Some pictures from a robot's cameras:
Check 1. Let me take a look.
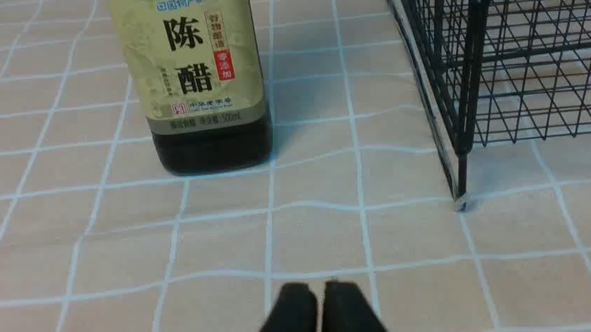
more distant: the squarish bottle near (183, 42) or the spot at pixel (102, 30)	the spot at pixel (102, 30)
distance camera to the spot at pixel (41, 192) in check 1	35.4 centimeters
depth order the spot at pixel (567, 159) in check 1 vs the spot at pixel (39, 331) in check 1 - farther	the spot at pixel (567, 159) in check 1
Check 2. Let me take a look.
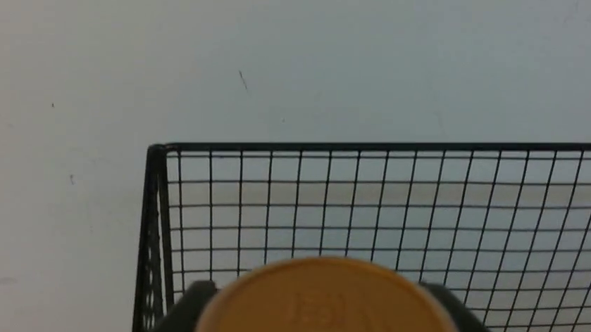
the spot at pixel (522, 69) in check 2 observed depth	36.5 centimeters
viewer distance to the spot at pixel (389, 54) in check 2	35.1 centimeters
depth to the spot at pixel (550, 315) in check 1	26.5 centimeters
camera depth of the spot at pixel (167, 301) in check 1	28.9 centimeters
